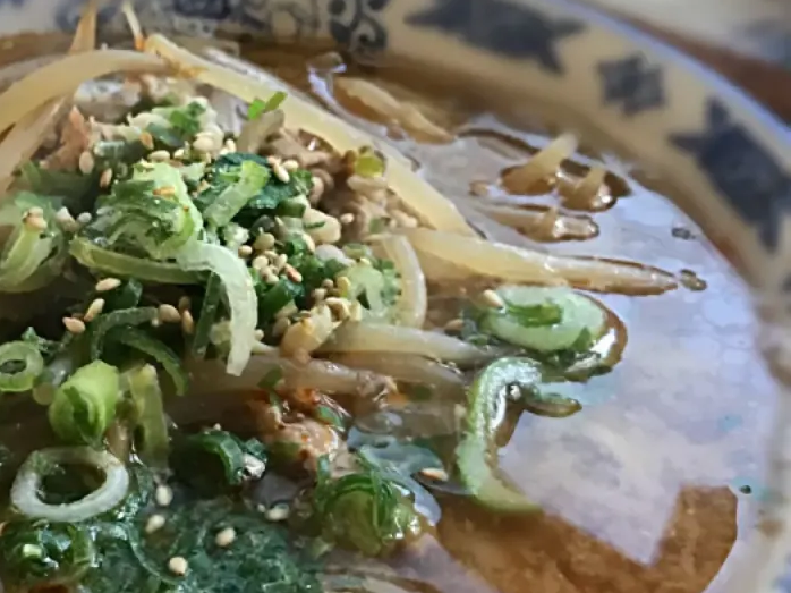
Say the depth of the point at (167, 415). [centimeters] Around 39.8 centimeters
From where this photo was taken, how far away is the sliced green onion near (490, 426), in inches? Around 15.8 inches
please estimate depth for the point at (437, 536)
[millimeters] Around 382 millimeters
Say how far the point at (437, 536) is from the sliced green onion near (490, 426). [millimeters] Around 27 millimeters
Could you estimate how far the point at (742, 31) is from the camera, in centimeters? Around 51.9 centimeters
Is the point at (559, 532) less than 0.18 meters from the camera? No
